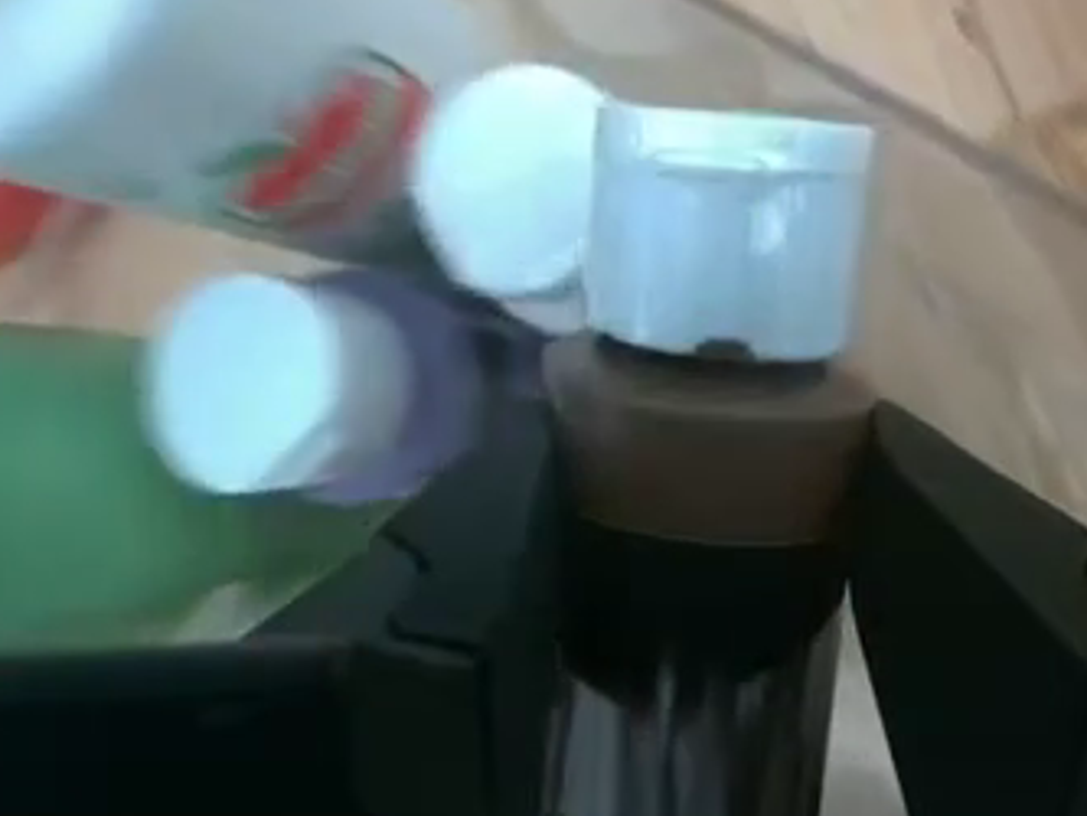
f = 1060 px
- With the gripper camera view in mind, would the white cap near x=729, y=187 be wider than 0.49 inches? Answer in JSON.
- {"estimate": true}
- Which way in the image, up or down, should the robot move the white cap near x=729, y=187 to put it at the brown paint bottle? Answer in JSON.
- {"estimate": "down"}
